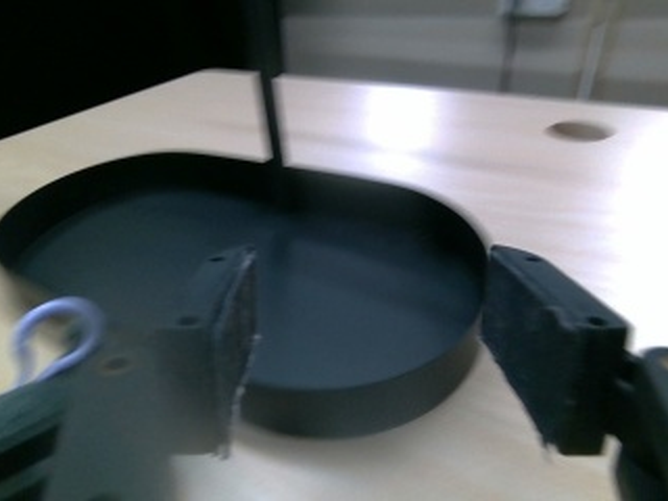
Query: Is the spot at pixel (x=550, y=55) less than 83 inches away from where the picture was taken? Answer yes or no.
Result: Yes
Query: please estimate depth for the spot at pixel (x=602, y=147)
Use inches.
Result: 14.5
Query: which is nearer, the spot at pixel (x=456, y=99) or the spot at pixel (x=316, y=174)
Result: spot at pixel (x=316, y=174)
